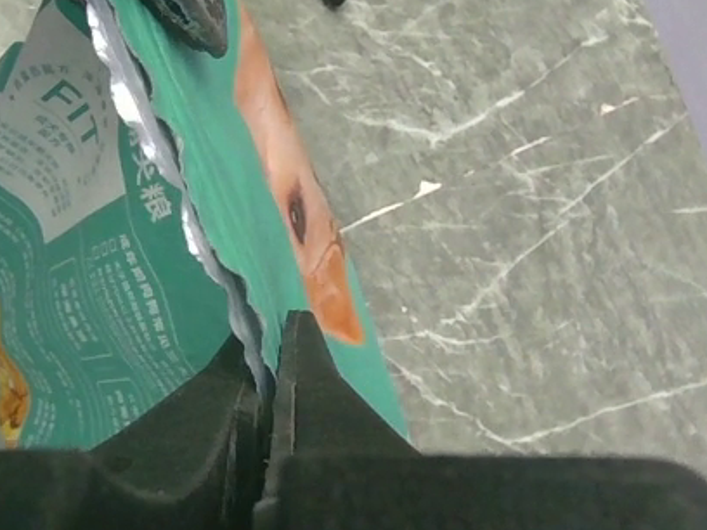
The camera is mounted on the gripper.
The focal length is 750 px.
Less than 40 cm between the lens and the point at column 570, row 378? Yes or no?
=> No.
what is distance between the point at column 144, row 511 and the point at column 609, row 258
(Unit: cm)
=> 62.4 cm.
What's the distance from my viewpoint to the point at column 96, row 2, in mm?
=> 109 mm.
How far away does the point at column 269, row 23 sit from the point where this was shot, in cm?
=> 50.8 cm.
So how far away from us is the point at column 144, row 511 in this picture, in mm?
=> 43 mm.
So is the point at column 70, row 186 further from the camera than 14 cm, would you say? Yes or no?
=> Yes.
